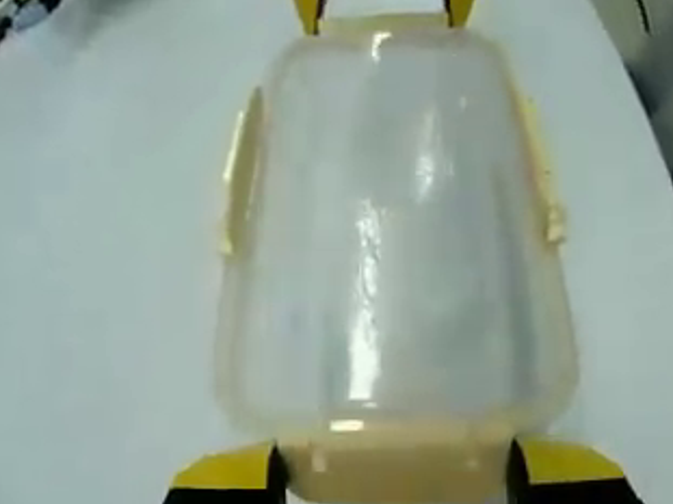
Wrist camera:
The point at (187, 412) has a depth from the camera of 10.4 inches.
The camera is separated from the point at (124, 321) by 12.1 inches.
Checking the point at (83, 247) against the point at (161, 485), the farther from the camera turns out to be the point at (83, 247).
